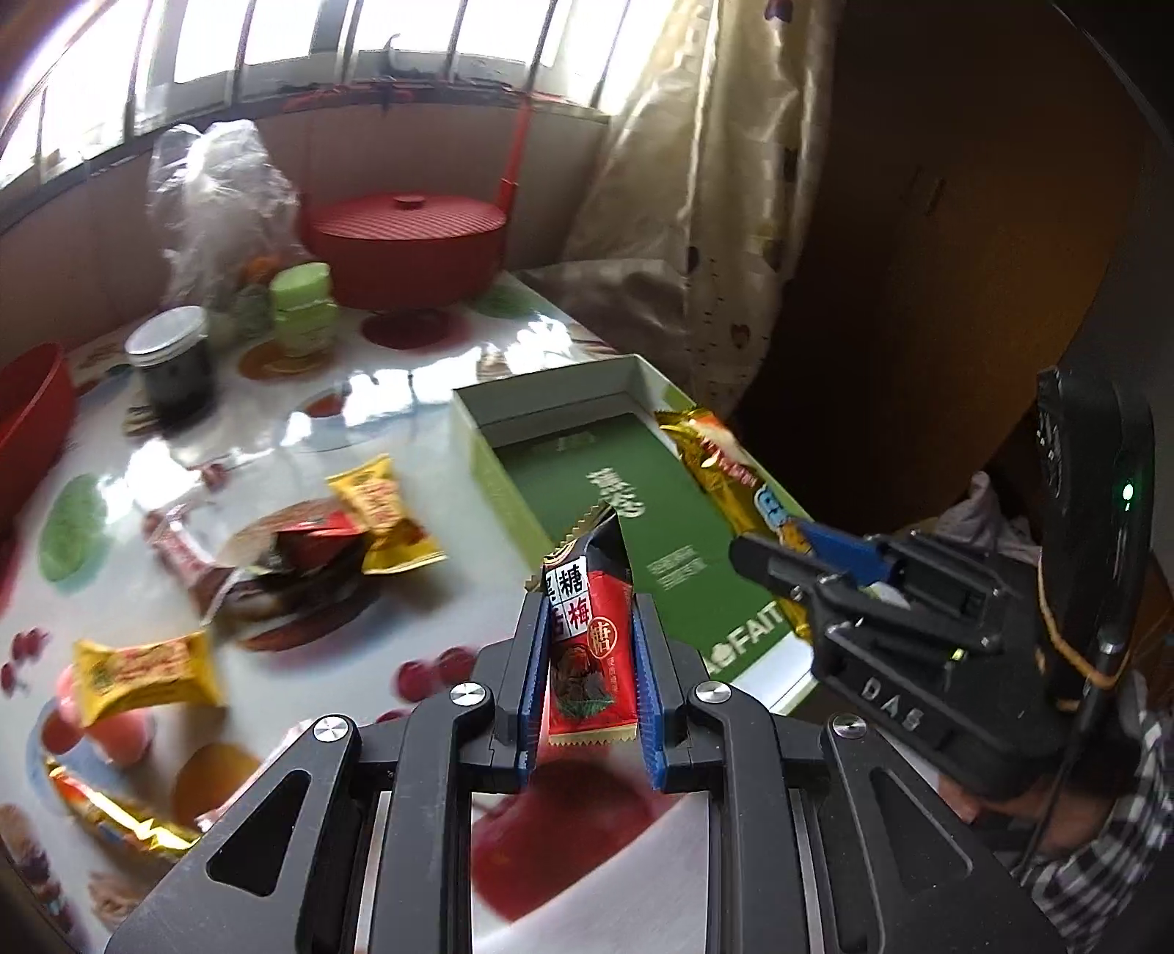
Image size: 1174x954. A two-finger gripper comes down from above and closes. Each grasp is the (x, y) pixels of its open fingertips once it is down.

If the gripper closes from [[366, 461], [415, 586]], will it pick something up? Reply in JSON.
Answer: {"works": true}

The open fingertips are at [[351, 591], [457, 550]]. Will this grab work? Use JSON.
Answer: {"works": true}

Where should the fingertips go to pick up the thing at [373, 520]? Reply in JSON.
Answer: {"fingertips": [[355, 466], [430, 583]]}

